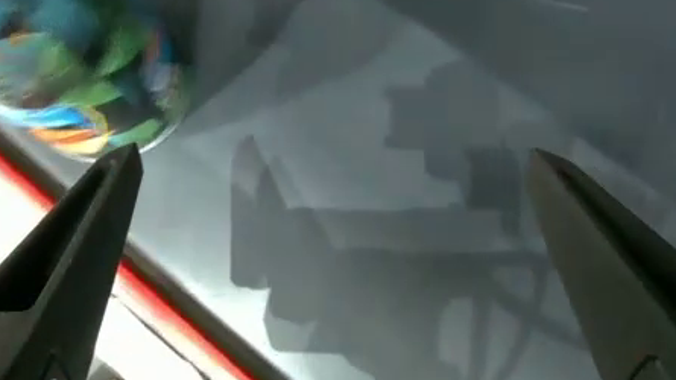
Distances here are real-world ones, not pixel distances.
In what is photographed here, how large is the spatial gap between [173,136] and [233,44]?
50 millimetres

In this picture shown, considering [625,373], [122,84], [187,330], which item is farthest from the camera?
[187,330]

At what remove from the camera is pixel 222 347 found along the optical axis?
203mm

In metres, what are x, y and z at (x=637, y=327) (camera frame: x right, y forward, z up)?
(0.050, 0.087, -0.023)

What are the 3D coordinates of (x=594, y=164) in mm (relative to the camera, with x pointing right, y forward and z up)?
(108, 218, 11)

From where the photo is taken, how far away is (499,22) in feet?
0.743

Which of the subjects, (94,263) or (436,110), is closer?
(94,263)

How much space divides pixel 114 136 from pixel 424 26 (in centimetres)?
14.1

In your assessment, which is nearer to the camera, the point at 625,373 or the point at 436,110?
the point at 625,373

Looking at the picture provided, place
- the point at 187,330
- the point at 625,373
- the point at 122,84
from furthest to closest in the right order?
1. the point at 187,330
2. the point at 122,84
3. the point at 625,373

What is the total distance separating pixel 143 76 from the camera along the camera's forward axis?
0.545 feet

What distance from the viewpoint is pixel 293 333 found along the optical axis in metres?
0.204

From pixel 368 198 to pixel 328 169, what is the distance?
21 millimetres

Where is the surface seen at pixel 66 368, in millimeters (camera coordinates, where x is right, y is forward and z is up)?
(-46, 81, -30)

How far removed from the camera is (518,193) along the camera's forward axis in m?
0.215

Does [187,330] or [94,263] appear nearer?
[94,263]

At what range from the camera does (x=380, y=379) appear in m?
0.202

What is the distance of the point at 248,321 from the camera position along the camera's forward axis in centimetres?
20.4

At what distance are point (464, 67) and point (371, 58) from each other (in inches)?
1.62

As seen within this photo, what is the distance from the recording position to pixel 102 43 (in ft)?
0.456

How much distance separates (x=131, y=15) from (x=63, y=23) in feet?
0.114

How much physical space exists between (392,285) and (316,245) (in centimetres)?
3.5

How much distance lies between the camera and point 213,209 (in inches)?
8.32
